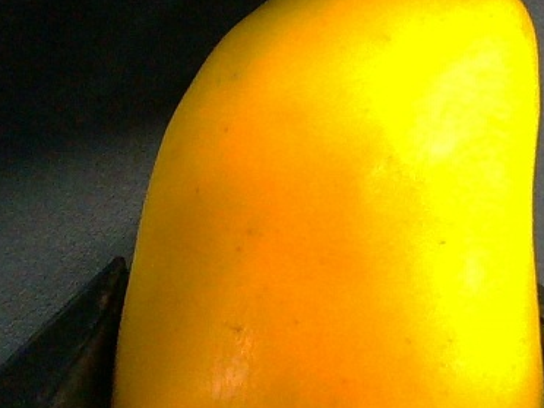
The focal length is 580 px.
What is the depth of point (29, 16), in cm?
11.6
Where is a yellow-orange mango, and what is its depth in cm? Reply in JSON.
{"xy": [350, 252], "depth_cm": 6.7}
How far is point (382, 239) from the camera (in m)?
0.067
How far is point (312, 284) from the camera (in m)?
0.067
